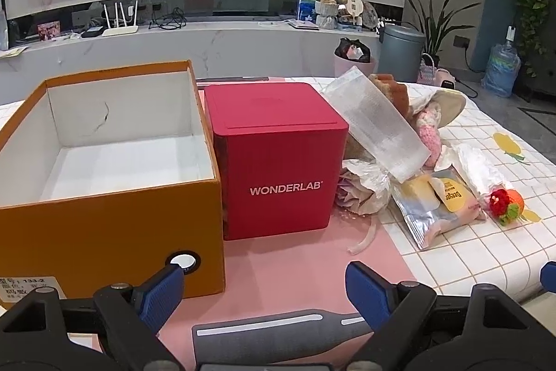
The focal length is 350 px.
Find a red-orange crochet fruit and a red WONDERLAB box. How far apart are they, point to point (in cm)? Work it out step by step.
Red-orange crochet fruit: pixel (506, 204), depth ≈ 34.9 cm
Red WONDERLAB box: pixel (281, 165), depth ≈ 28.8 cm
Offset in the image plane ≈ 28.4 cm
Depth offset = 34.9 − 28.8 = 6.1 cm
Distance = √(offset in the image plane² + depth offset²) = √(28.4² + 6.1²) = 29.0 cm
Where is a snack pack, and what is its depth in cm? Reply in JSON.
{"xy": [443, 206], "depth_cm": 34.3}
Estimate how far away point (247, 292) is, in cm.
27.9
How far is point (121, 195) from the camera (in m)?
0.193
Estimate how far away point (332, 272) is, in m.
0.301
